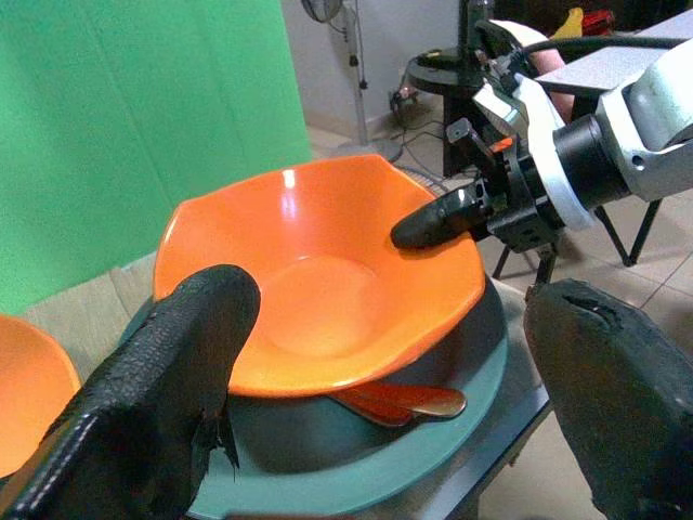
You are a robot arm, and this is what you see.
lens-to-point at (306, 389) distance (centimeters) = 19.5
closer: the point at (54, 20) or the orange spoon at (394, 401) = orange spoon at (394, 401)
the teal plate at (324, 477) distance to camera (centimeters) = 21.4
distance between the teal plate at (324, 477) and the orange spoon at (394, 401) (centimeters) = 5.0
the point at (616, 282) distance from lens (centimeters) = 125.8
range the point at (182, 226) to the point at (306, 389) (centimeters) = 16.3
